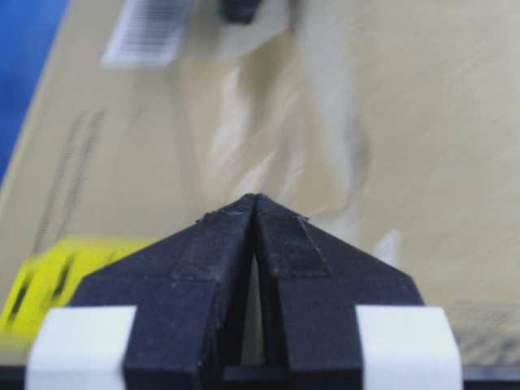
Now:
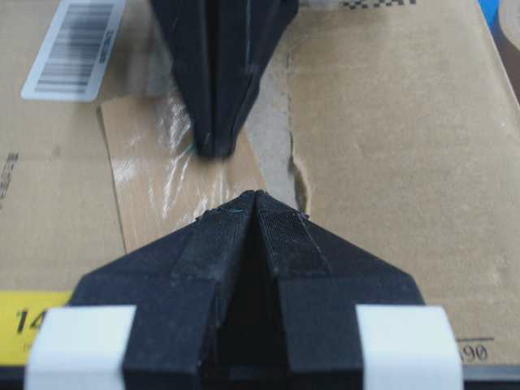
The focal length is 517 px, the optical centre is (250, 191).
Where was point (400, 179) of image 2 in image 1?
[423, 196]
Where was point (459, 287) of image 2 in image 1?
[469, 285]
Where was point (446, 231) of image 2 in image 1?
[460, 240]
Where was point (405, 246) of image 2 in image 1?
[426, 250]
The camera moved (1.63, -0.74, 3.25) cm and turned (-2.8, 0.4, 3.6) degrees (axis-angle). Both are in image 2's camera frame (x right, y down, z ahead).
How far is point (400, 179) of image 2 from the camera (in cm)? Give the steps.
In image 1: (423, 196)
Lens distortion: small
Without the rotation = (423, 196) rotated by (2.8, -0.4, -3.6) degrees = (418, 160)
Shift in y = 160 - 179 = -19 px
Pixels from centre = 160 - 191 = -31 px
Depth = (focal length * move down - pixels from centre * move ahead) / shift = (517 * (-0.74) - (-31) * 3.25) / (-19) = (-382.58 - (-100.75)) / (-19) = -281.83 / (-19) = 14.8 cm
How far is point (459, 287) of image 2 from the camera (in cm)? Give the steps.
In image 1: (469, 285)
Lens distortion: small
Without the rotation = (469, 285) rotated by (2.8, -0.4, -3.6) degrees = (468, 245)
Shift in y = 245 - 287 = -42 px
Pixels from centre = 245 - 191 = 54 px
Depth = (focal length * move down - pixels from centre * move ahead) / shift = (517 * (-0.74) - 54 * 3.25) / (-42) = (-382.58 - 175.5) / (-42) = -558.08 / (-42) = 13.3 cm
